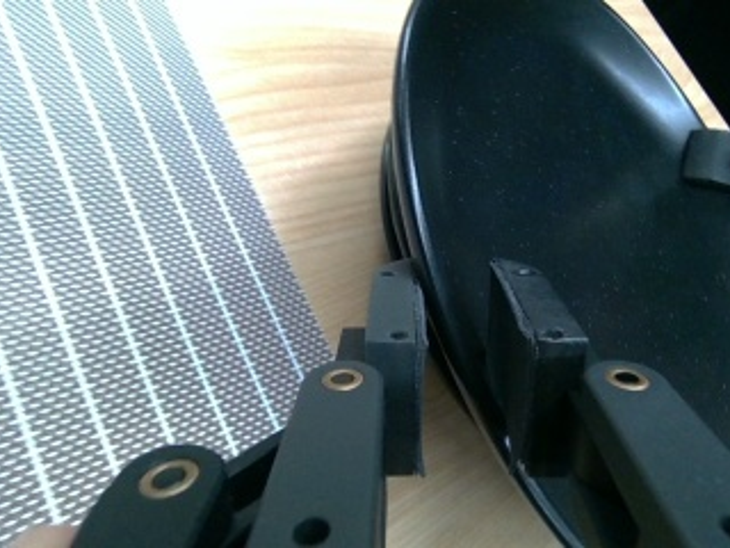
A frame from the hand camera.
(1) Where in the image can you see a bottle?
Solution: Not in this picture.
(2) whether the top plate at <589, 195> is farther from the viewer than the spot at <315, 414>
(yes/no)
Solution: Yes.
